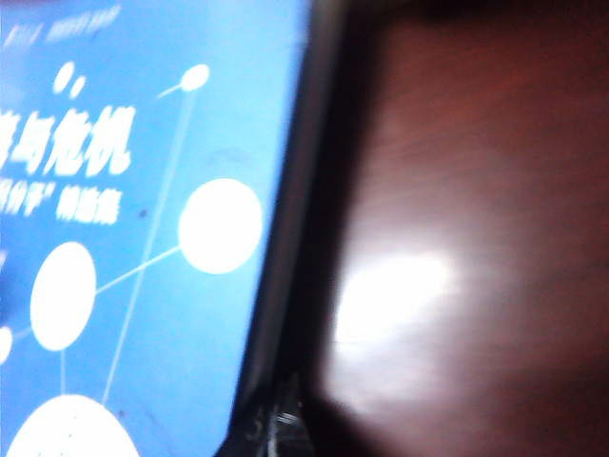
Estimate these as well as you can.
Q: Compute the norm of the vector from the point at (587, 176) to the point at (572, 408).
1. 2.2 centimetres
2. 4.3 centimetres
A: 2
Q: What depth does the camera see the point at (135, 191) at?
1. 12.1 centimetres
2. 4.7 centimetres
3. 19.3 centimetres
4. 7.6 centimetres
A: 1
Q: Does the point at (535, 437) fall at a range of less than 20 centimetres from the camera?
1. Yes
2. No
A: 1
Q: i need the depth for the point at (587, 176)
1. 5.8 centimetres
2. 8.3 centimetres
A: 2
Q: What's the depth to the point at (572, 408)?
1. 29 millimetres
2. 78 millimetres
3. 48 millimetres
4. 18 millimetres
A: 2
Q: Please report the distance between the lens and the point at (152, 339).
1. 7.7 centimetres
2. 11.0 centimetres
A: 2
